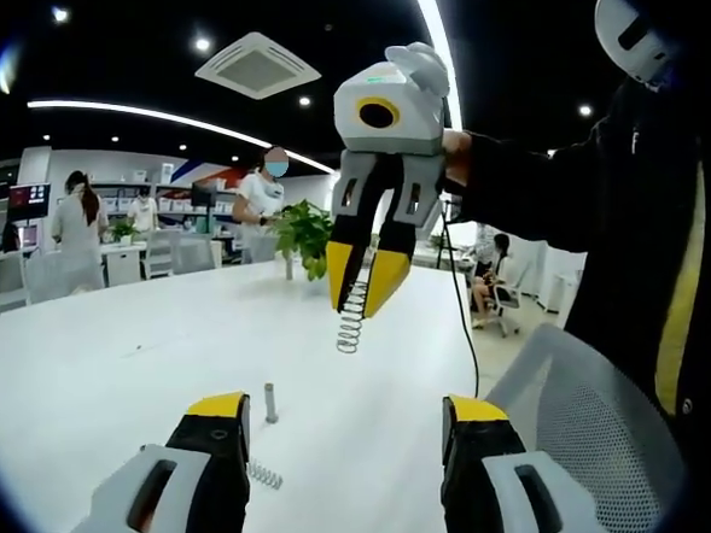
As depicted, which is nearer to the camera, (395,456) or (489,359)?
(395,456)

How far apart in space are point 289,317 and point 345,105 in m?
0.59

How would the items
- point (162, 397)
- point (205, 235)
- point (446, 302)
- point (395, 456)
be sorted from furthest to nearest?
point (205, 235) → point (446, 302) → point (162, 397) → point (395, 456)

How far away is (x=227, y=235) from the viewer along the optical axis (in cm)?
505.9

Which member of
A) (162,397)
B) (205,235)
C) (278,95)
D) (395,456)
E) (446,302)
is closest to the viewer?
(395,456)

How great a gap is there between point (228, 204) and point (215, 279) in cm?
506.6

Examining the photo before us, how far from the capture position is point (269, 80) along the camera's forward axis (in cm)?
190.8

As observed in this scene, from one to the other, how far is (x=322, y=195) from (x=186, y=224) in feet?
10.18

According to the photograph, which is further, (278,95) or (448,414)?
(278,95)

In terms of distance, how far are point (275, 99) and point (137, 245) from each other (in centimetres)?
276.4

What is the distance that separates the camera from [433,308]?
0.87m

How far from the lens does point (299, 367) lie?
1.373 ft

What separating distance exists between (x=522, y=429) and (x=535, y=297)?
5575 millimetres

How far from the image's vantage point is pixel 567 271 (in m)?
3.21

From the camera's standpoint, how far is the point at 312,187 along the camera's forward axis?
5883 mm

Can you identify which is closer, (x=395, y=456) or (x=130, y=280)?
(x=395, y=456)

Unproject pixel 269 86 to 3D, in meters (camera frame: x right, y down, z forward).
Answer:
(-0.855, -1.859, 2.024)

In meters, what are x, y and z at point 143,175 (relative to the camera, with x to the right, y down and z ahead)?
(-4.168, -1.887, 3.503)

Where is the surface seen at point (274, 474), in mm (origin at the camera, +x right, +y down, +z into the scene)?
(-83, 212, 187)

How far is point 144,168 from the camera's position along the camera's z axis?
355.3 cm

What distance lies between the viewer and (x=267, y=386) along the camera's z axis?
264 millimetres

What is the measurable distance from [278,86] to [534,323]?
185.25 inches

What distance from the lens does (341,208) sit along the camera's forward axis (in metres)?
0.19
